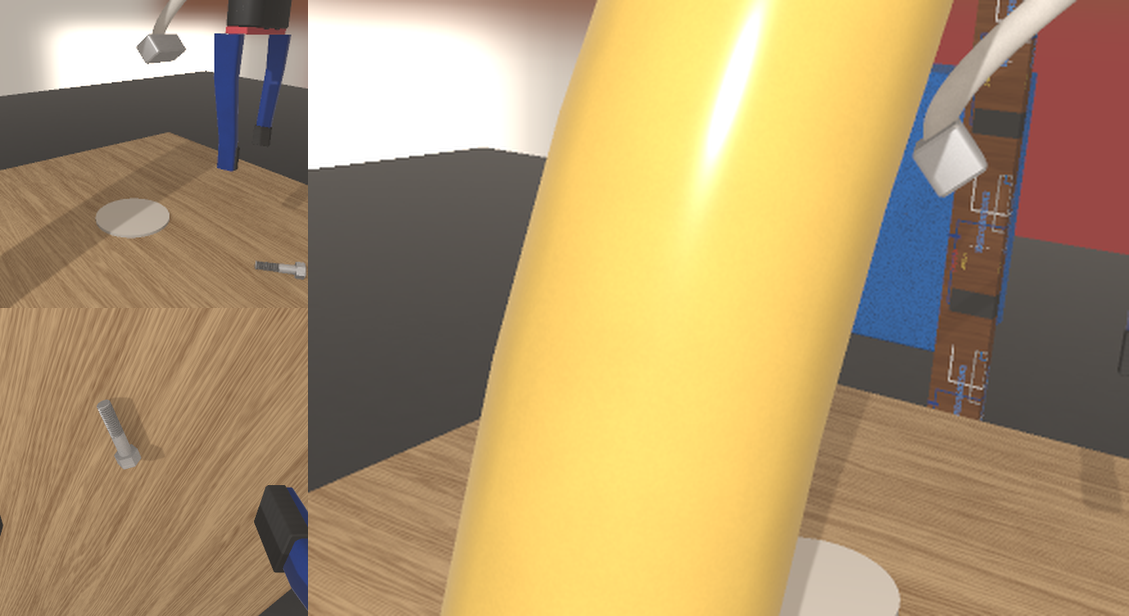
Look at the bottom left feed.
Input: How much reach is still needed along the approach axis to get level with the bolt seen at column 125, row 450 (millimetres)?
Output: about 114 mm
